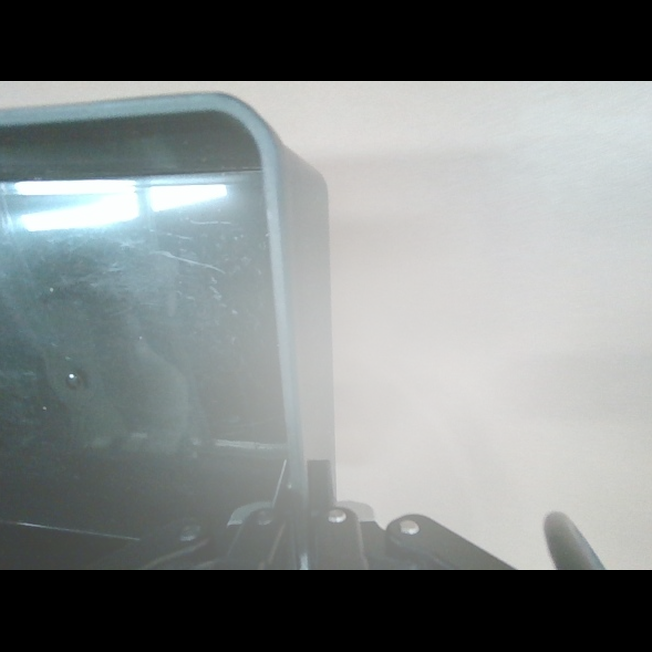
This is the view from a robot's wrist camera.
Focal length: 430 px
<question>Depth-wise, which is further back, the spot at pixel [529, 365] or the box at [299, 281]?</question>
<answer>spot at pixel [529, 365]</answer>
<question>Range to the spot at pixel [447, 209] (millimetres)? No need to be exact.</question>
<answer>213</answer>
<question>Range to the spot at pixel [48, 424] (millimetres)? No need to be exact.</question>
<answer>242</answer>
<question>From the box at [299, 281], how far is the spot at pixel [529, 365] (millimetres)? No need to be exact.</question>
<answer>166</answer>
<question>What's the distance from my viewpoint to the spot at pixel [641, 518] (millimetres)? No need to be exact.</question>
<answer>231</answer>
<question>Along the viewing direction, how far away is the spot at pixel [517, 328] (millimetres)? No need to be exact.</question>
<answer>220</answer>
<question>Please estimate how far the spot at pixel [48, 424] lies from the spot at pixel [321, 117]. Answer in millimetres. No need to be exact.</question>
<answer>224</answer>
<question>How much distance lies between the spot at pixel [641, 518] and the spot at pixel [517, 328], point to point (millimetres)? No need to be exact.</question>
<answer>131</answer>
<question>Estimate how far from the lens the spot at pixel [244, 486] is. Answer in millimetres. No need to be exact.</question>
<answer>230</answer>
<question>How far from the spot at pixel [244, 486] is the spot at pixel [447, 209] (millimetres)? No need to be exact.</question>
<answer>180</answer>
